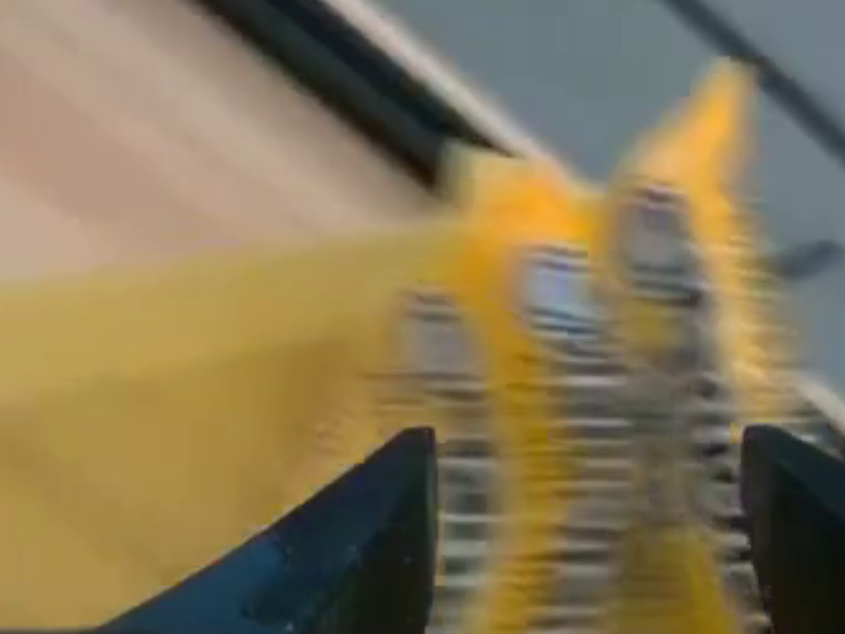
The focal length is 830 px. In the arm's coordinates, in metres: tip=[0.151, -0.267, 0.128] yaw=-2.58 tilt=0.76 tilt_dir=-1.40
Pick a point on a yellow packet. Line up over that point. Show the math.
Yellow packet: pixel (591, 403)
Spot straight below the gripper: (489, 496)
Offset right in the image ≈ 0.016 m
Offset up in the image ≈ 0.017 m
Image right, in the arm's axes = (cos(yaw), sin(yaw)) = (cos(-2.58), sin(-2.58)) = (-0.846, -0.533)
Image up, in the arm's axes = (-sin(yaw), cos(yaw)) = (0.533, -0.846)
Move = offset right × image right + offset up × image up = 0.016 × (-0.846, -0.533) + 0.017 × (0.533, -0.846) = (-0.004, -0.023) m
Goal = tip + move = (0.151, -0.267) + (-0.004, -0.023) = (0.147, -0.290) m
Length of the move = √((-0.004)² + (-0.023)²) = 0.023 m
Lined up to begin with (within 0.02 m)? 0.023 ≥ 0.02, so no
